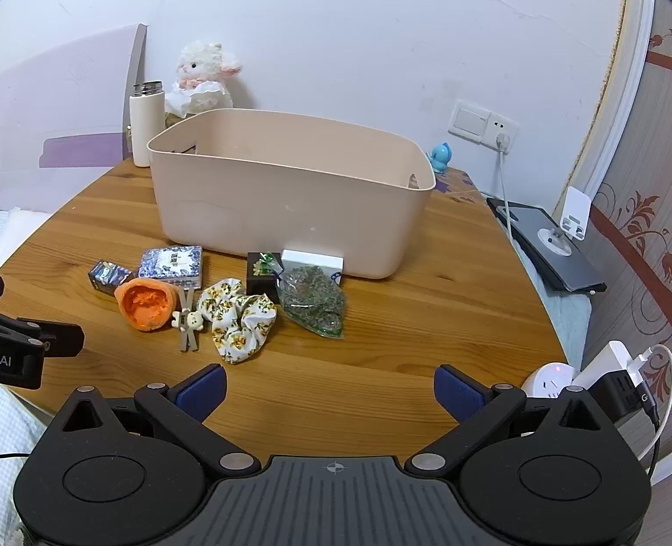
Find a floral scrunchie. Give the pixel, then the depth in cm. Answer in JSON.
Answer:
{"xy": [237, 326], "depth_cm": 24.4}

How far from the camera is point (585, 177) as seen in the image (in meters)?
0.68

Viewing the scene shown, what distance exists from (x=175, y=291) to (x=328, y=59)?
61.2 cm

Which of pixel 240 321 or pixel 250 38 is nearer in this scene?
pixel 240 321

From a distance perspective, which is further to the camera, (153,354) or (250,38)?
(250,38)

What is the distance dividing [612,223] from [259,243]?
2.750ft

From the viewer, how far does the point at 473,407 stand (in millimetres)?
94

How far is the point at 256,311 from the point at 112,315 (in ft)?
0.47

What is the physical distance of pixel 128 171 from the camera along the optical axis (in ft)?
1.53

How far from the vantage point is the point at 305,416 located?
0.706 ft

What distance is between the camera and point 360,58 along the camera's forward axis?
60.1 cm

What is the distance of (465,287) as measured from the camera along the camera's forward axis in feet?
1.22

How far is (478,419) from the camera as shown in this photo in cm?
7.0

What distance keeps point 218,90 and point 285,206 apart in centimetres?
46.5

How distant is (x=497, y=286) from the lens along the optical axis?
387 millimetres

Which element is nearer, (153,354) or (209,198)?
(153,354)

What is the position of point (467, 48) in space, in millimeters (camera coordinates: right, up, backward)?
(290, 508, -556)

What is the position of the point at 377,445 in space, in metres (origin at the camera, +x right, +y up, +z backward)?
(0.030, -0.122, -0.206)
